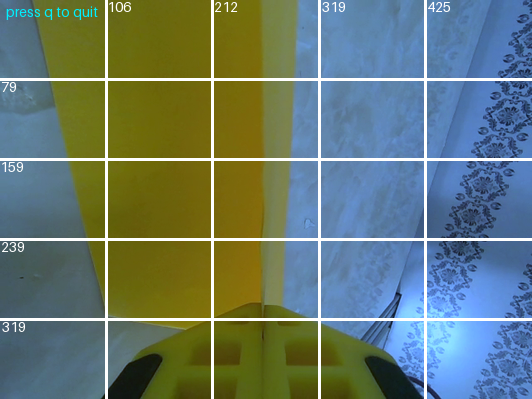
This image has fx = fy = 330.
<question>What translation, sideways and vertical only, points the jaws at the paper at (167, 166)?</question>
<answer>2.6 cm left, 4.2 cm up</answer>
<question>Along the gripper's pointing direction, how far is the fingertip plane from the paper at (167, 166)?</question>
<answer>about 1.4 cm</answer>
